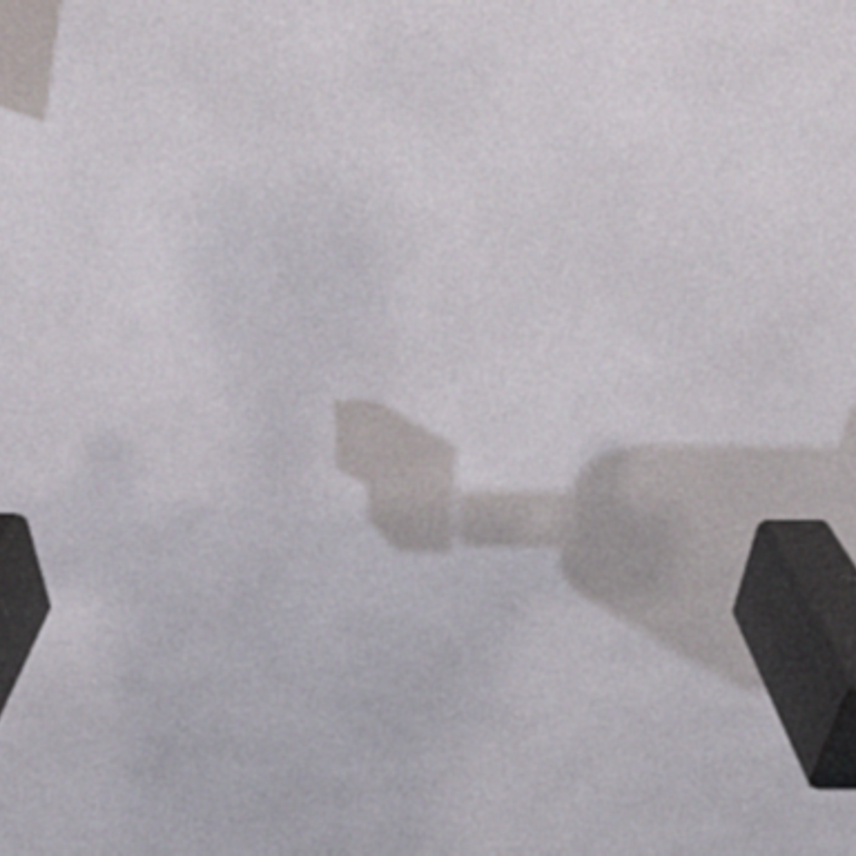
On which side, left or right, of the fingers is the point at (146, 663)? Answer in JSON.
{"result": "left"}

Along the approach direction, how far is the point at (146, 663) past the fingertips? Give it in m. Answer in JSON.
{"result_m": 0.09}

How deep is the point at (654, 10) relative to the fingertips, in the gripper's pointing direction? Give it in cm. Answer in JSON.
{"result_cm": 8}

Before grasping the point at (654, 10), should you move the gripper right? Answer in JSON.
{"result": true}

